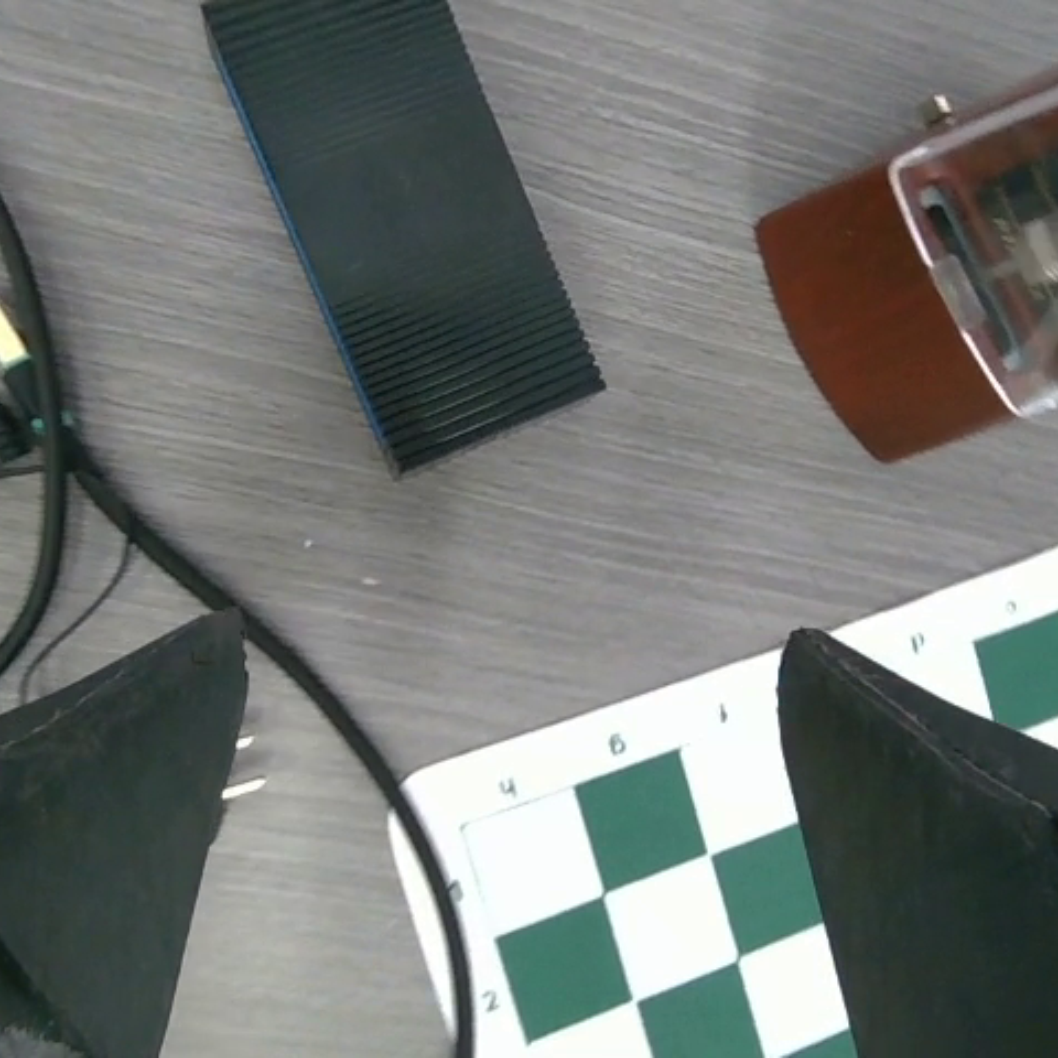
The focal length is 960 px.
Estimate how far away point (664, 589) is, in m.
0.31
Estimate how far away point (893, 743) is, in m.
0.10
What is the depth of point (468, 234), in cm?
27.1
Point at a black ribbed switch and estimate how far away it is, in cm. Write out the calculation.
Position in the image: (347, 71)
Opposite edges: (296, 242), (507, 153)
Size in pixels = √((507 − 296)² + (242 − 153)²) = 229 px
Real size ≈ 6.5 cm
Depth = focal length × real size ÷ size in pixels = 960 × 6.5 ÷ 229 = 27.2 cm
